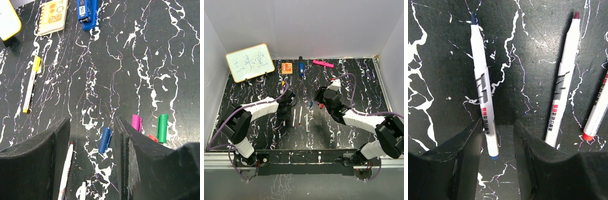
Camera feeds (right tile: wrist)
Any idea how wide the blue-tipped pen at [481, 85] is? Answer in a sentence. Answer: The real width of the blue-tipped pen at [481, 85] is roughly 1.0 centimeters.
Compute the depth of the blue-tipped pen at [481, 85] in camera coordinates. Answer in a sentence. Answer: From the viewpoint of this photo, the blue-tipped pen at [481, 85] is 12.1 centimeters away.
